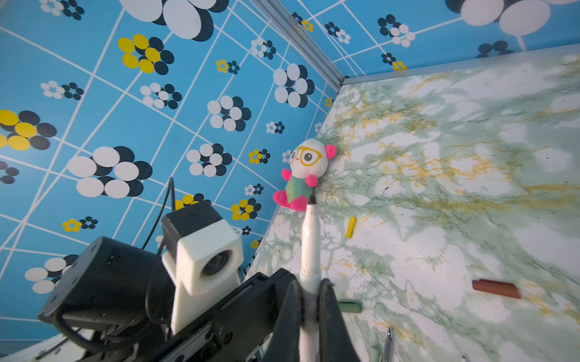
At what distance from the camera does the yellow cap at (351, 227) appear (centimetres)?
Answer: 42.1
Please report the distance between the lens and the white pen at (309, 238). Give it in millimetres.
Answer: 92
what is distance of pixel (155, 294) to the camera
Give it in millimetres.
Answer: 179
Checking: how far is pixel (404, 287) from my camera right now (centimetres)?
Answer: 31.4
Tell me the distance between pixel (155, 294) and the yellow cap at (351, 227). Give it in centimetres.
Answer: 33.2
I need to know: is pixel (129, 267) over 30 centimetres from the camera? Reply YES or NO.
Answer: NO.
